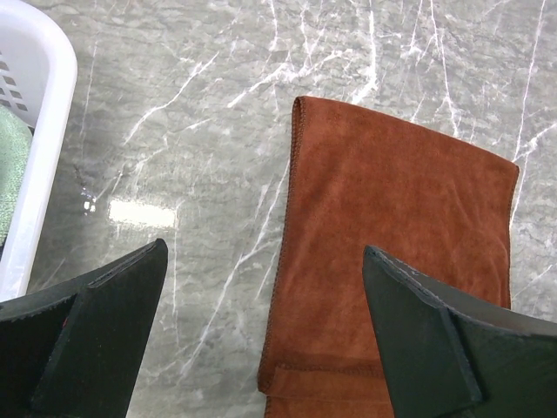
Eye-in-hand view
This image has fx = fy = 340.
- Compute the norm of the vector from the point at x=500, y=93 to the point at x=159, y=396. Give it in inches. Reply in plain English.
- roughly 21.4 in
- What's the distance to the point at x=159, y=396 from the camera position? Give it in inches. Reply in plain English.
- The depth is 10.8 in.
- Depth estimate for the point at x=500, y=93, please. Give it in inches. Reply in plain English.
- Looks like 18.2 in.
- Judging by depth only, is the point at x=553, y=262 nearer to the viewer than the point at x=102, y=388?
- No
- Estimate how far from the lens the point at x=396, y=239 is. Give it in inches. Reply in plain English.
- About 14.4 in from the camera.
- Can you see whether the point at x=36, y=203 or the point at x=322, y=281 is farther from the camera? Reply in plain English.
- The point at x=322, y=281, by depth.
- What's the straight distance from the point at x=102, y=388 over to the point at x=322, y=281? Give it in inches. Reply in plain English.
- The distance is about 10.0 in.
